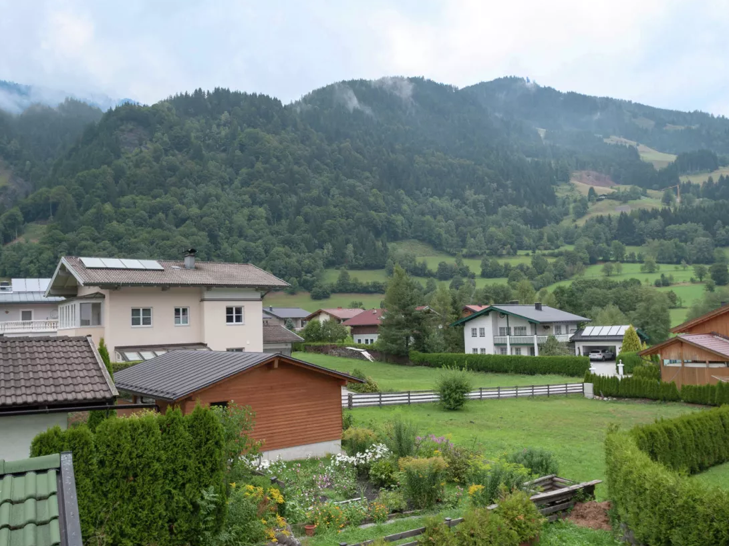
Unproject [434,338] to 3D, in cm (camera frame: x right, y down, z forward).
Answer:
(761, 711, 6126)

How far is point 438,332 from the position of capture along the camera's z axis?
209 ft

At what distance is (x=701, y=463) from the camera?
17.4m

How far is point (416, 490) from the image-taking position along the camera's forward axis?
12.8m

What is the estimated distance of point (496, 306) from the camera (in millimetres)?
61447

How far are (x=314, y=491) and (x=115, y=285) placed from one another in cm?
2212

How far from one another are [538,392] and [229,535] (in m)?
33.5

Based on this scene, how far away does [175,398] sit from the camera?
16237 millimetres

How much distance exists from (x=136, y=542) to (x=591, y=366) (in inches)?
2040

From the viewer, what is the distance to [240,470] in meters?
11.6

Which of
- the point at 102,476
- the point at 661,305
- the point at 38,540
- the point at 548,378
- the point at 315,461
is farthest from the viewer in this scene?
the point at 661,305

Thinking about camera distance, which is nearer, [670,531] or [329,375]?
[670,531]

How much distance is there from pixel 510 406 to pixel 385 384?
10383 mm

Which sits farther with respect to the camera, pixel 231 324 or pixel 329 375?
pixel 231 324

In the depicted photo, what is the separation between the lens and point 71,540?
2923 millimetres

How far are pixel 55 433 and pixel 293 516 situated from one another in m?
5.64

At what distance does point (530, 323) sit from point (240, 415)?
53472mm

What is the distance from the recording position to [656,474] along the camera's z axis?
9.34 m

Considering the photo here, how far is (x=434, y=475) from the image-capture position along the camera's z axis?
12.8 meters

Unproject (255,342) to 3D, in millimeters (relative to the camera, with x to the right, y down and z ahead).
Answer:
(-7049, 4567, 36768)

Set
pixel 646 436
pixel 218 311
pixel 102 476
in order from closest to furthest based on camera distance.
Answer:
pixel 102 476
pixel 646 436
pixel 218 311

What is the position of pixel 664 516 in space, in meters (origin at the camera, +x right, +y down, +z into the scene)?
(4.72, 3.84, 8.82)

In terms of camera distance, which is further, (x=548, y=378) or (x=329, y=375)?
(x=548, y=378)
